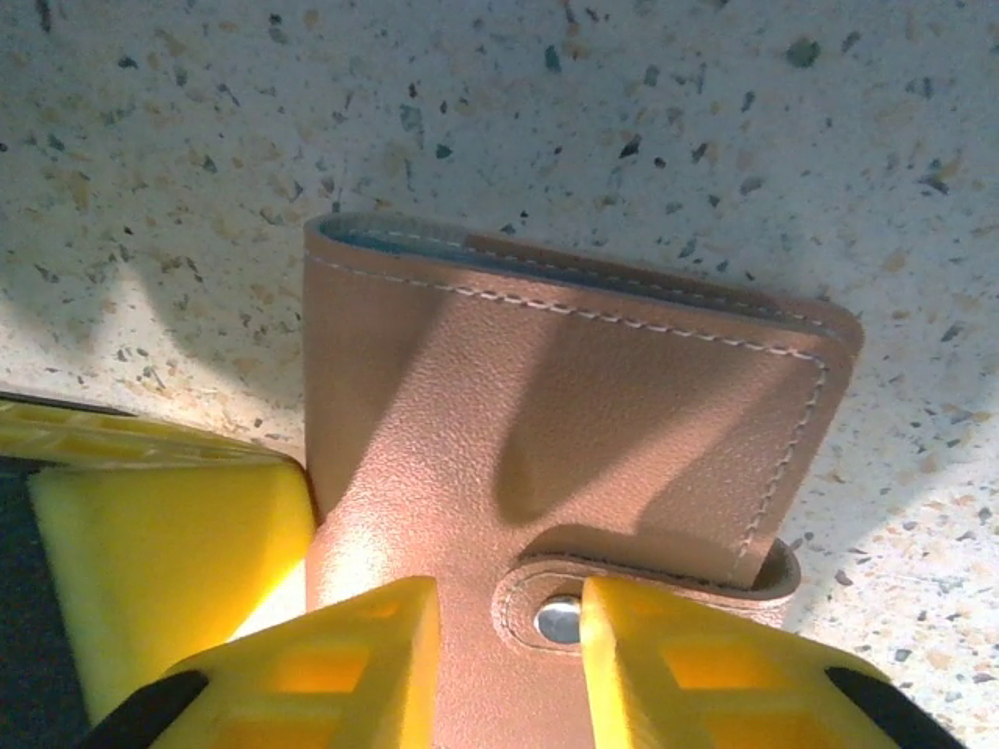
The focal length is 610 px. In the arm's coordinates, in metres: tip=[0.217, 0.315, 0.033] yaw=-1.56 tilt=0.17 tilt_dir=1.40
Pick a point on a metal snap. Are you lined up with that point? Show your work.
Metal snap: at (558, 620)
Where the gripper would land: (514, 589)
Offset right in the picture ≈ 0.008 m
Offset up in the picture ≈ -0.005 m
Picture right, in the arm's axes = (cos(yaw), sin(yaw)) = (cos(-1.56), sin(-1.56)) = (0.011, -1.000)
Picture up, in the arm's axes = (-sin(yaw), cos(yaw)) = (1.000, 0.011)
Move = offset right · picture right + offset up · picture up = 0.008 · (0.011, -1.000) + (-0.005) · (1.000, 0.011) = (-0.005, -0.008) m
Goal = tip + move = (0.217, 0.315) + (-0.005, -0.008) = (0.212, 0.307) m
Length of the move = √((-0.005)² + (-0.008)²) = 0.009 m
Lined up (within 0.02 m)? 0.009 < 0.02, so yes
